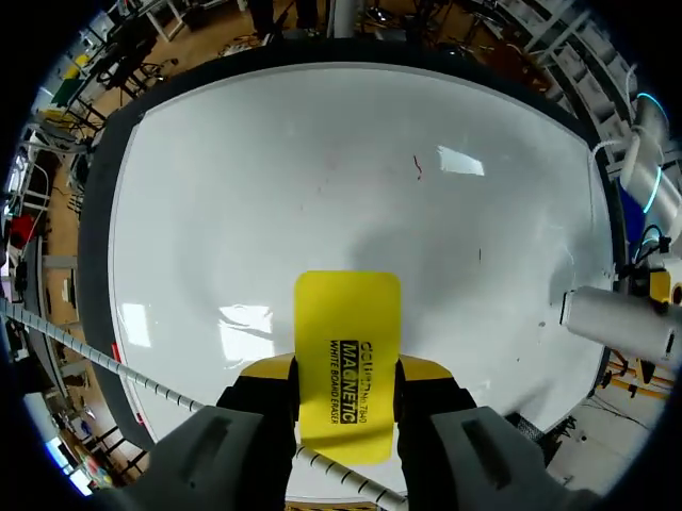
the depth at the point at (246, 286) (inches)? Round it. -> It's 7 inches away.
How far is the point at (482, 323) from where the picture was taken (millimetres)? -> About 190 millimetres.
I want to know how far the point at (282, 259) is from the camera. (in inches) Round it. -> It's about 7 inches away.
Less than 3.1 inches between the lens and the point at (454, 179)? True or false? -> False
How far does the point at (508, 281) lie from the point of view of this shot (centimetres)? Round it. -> I'd estimate 19 centimetres.
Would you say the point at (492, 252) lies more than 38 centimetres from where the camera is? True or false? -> False
